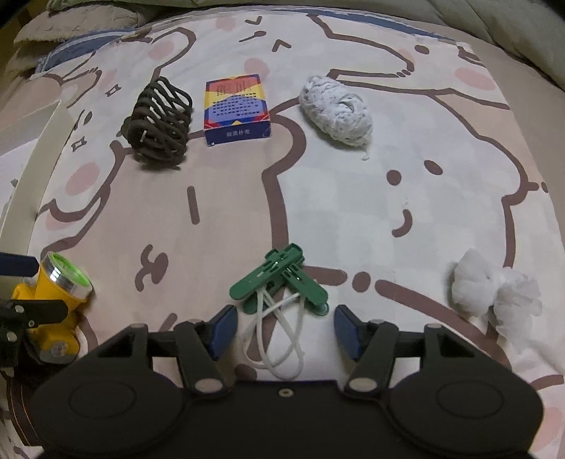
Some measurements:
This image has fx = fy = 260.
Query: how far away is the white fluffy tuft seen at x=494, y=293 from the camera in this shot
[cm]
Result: roughly 13.7 centimeters
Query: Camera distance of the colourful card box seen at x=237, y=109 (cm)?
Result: roughly 21.4 centimeters
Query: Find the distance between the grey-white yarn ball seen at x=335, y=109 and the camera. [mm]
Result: roughly 191 millimeters
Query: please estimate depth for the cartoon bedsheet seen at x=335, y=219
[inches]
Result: roughly 7.4 inches
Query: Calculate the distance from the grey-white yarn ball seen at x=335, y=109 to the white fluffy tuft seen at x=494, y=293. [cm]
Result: roughly 18.3 centimeters
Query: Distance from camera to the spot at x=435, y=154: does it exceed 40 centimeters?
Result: no
